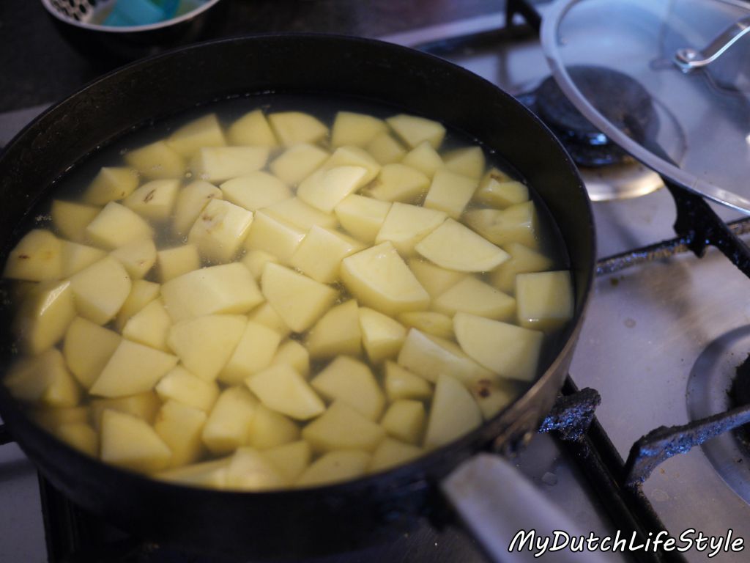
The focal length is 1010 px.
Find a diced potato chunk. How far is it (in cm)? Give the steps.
Pixel: (211, 292)
Opposite edges: (163, 298), (257, 286)
Size in the image = √((257 − 163)² + (298 − 286)²) = 95 px
Physical size ≈ 4.3 cm
Depth = focal length × physical size / size in the image = 1010 × 4.3 / 95 = 45.7 cm
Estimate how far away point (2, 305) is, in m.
0.461
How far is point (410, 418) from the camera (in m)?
0.422
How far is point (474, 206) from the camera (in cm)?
50.7
